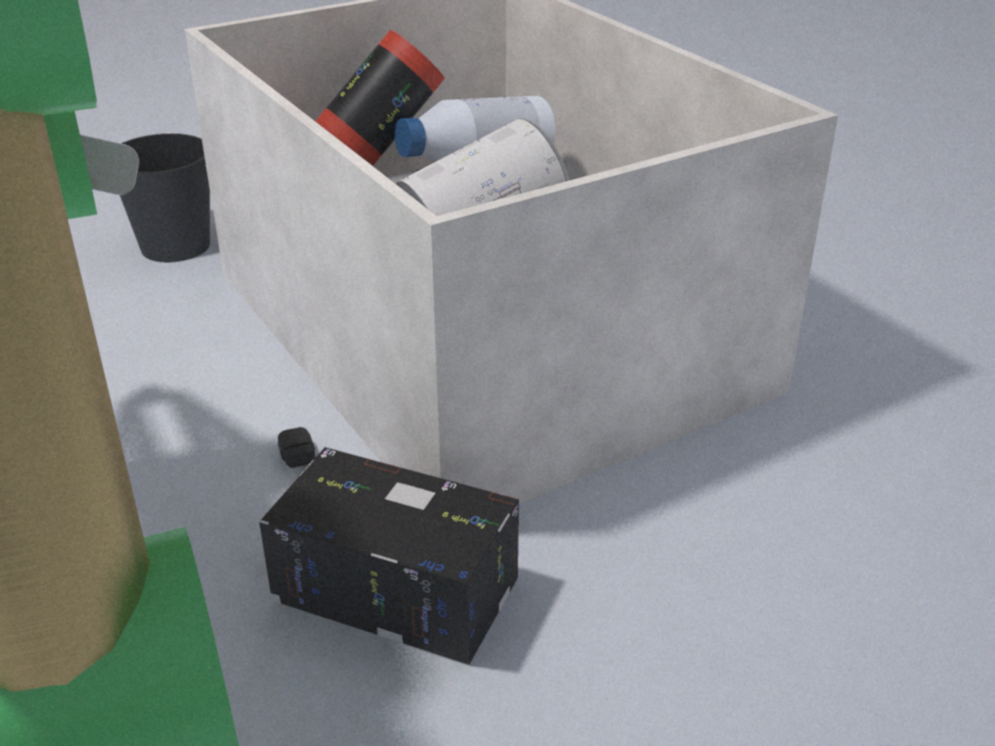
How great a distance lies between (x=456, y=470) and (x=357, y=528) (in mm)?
90

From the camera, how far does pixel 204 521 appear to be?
2.367ft

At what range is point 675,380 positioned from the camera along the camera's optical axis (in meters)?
0.760

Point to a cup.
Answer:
(170, 197)

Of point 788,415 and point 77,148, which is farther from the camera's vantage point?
point 788,415

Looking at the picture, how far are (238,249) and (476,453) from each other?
0.346 metres

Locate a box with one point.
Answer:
(393, 552)

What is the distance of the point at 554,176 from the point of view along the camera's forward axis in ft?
2.562

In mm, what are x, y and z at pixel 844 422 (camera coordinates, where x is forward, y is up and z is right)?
(810, -36, 253)

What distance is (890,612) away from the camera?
65.5cm

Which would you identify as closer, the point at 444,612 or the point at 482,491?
the point at 444,612

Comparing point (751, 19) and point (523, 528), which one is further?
point (751, 19)

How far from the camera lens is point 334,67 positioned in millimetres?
944

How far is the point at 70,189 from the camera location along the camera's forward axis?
0.462 meters

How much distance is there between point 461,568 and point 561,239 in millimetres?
196

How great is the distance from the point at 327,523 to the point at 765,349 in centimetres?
35.2

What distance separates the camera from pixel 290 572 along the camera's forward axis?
0.640 metres

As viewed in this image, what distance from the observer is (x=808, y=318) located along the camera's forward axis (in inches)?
36.63

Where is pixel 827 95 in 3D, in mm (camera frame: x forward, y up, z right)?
(1366, 341, 407)
